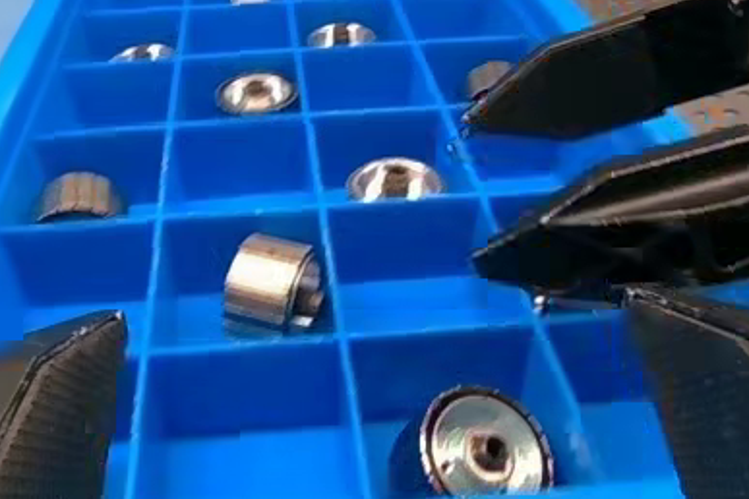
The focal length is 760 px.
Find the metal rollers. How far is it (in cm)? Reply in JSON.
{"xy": [269, 281], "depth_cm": 21.9}
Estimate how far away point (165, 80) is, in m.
0.31
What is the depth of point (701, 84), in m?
0.19
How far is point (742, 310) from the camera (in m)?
0.09
